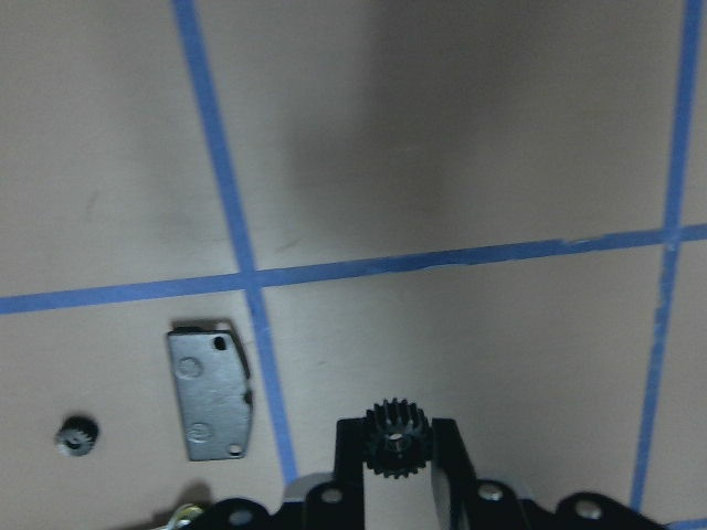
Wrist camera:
Depth order question: does pixel <334, 436> come after pixel <336, 469> going away from the camera?
Yes
Farther one, pixel <346, 443> or pixel <645, 476>?
Pixel <645, 476>
Tell me how far into the scene pixel <372, 500> sits, measured from the camera. I need it in metres.
Roughly 0.350 m
distance camera pixel <533, 266>
I need it in metres.
Roughly 0.293 m
How far away does pixel <268, 202> sit from the point where this was shot (metres)?
Roughly 0.266 m
Measure the straight-line distance from pixel <645, 476> to pixel <334, 436>. I need it in metres.
Roughly 0.226 m
